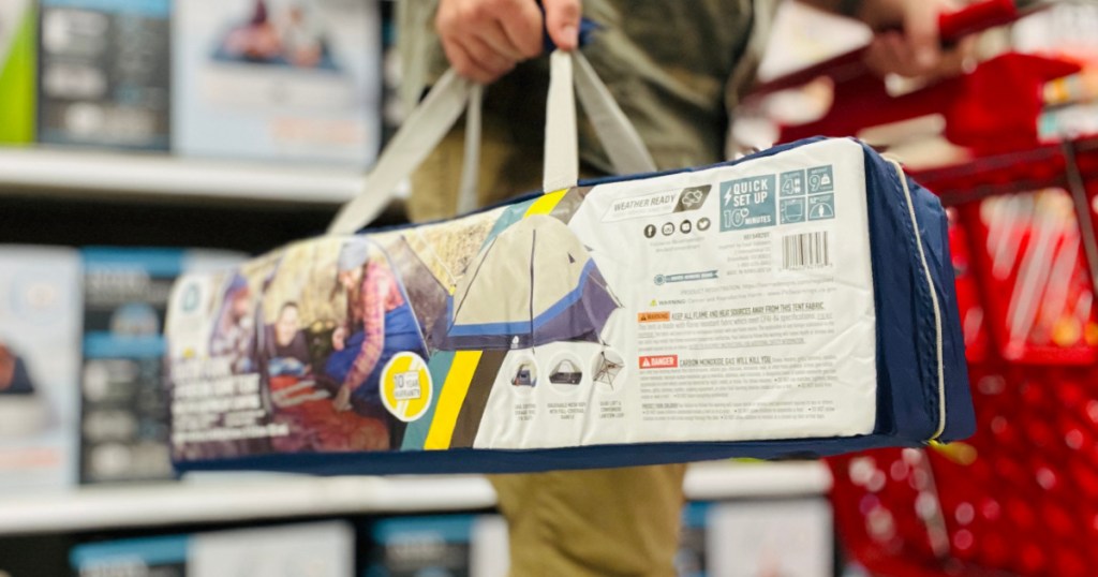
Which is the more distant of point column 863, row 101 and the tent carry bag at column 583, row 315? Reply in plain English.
Point column 863, row 101 is the farther one.
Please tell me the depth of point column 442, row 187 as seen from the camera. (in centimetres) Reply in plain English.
The camera is 141 centimetres from point column 442, row 187.
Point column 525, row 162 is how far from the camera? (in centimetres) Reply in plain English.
137 centimetres from the camera.
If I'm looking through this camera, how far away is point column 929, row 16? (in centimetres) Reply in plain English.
I'd estimate 140 centimetres.
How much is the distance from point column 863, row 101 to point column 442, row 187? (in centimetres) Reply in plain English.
I'd say 46 centimetres.
